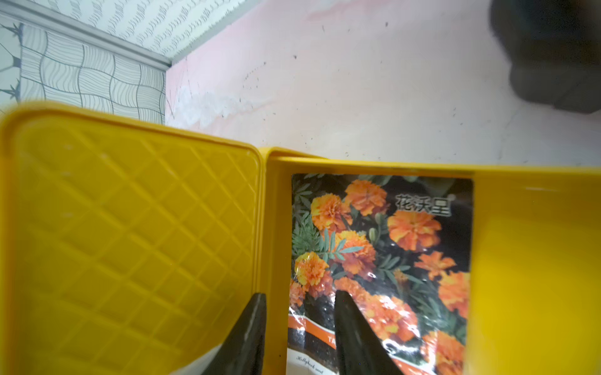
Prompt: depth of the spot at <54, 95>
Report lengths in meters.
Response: Its depth is about 0.460 meters.

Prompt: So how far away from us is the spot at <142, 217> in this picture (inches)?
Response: Looks like 2.7 inches.

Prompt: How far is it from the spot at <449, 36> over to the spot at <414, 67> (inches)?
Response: Straight line: 1.2 inches.

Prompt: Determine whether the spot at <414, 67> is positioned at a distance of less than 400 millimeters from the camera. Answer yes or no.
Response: Yes.

